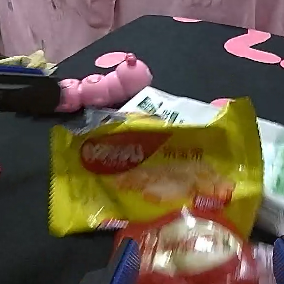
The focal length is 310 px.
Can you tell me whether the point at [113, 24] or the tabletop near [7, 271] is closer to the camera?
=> the tabletop near [7, 271]
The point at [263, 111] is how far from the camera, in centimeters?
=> approximately 24.9 centimeters
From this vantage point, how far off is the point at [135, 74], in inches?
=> approximately 10.1 inches
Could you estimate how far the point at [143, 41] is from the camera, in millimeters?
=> approximately 389 millimeters
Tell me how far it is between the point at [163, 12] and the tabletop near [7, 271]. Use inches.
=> approximately 21.9 inches
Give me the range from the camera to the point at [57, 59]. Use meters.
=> approximately 1.089 meters
